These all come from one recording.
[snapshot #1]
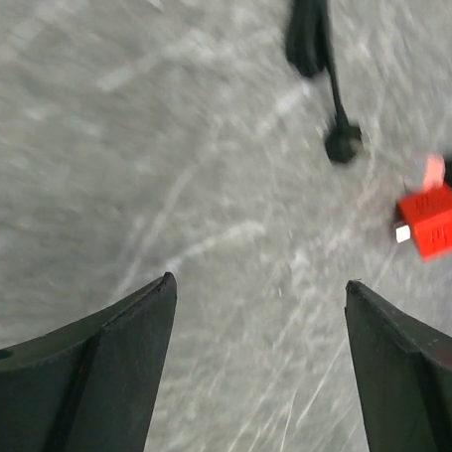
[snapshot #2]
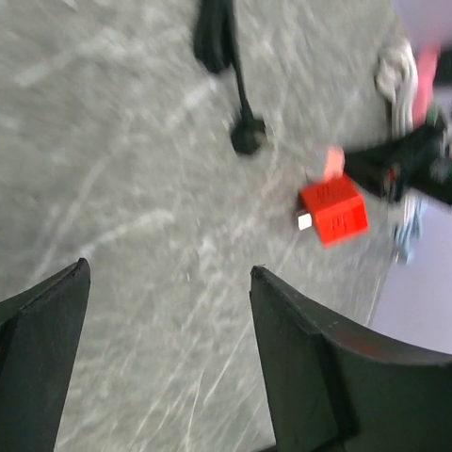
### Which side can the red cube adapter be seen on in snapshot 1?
right

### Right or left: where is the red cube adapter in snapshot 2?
right

